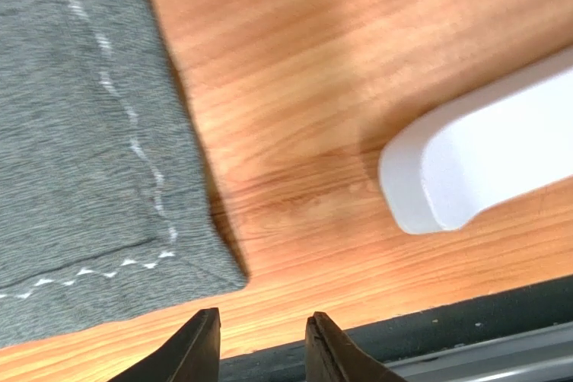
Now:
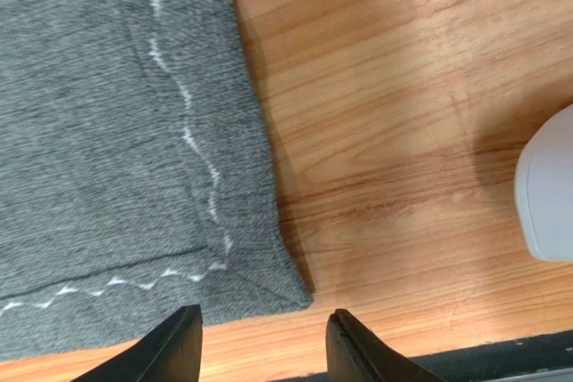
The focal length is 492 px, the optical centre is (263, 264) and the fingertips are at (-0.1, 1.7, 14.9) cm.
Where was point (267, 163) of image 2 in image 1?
[198, 166]
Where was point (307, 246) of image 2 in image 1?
[239, 235]
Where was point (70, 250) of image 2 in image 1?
[45, 246]
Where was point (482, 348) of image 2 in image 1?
[396, 321]
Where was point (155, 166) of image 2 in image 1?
[111, 171]
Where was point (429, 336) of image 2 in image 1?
[350, 311]
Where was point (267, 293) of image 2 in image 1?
[208, 275]
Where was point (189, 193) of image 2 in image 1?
[139, 193]
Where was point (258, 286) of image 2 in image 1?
[200, 270]
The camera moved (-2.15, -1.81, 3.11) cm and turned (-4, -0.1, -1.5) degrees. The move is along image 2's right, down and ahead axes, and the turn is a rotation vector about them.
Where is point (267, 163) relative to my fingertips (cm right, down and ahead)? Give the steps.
Same point in image 1: (198, 166)
Lens distortion: small
With the camera's turn undone = (198, 166) rotated by (4, 0.1, 1.5) degrees = (201, 128)
Parallax in x = 201 - 267 = -66 px
Pixels from centre = 201 - 263 = -62 px
Depth = (focal length * move right - pixels from centre * move ahead) / parallax = (492 * (-2.15) - (-62) * 3.11) / (-66) = (-1057.8 - (-192.82)) / (-66) = -864.98 / (-66) = 13.1 cm
Right of the camera = (x - centre x) * depth / focal length = (267 - 263) * 13.1 / 492 = 0.1 cm
Down from the camera = (y - centre y) * depth / focal length = (163 - 264) * 13.1 / 492 = -2.7 cm
Offset = (right, down, depth) - fingertips = (0.1, -2.7, 13.1) - (-0.1, 1.7, 14.9) = (0.2, -4.4, -1.8) cm
If I closed now, would that point be between the fingertips? no
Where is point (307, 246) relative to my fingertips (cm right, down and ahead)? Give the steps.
Same point in image 1: (239, 235)
Lens distortion: small
With the camera's turn undone = (239, 235) rotated by (4, 0.1, 1.5) degrees = (241, 200)
Parallax in x = 241 - 307 = -66 px
Pixels from centre = 241 - 263 = -22 px
Depth = (focal length * move right - pixels from centre * move ahead) / parallax = (492 * (-2.15) - (-22) * 3.11) / (-66) = (-1057.8 - (-68.42)) / (-66) = -989.38 / (-66) = 15.0 cm
Right of the camera = (x - centre x) * depth / focal length = (307 - 263) * 15.0 / 492 = 1.3 cm
Down from the camera = (y - centre y) * depth / focal length = (246 - 264) * 15.0 / 492 = -0.5 cm
Offset = (right, down, depth) - fingertips = (1.3, -0.5, 15.0) - (-0.1, 1.7, 14.9) = (1.4, -2.2, 0.1) cm
If I closed now, would that point be between the fingertips? no
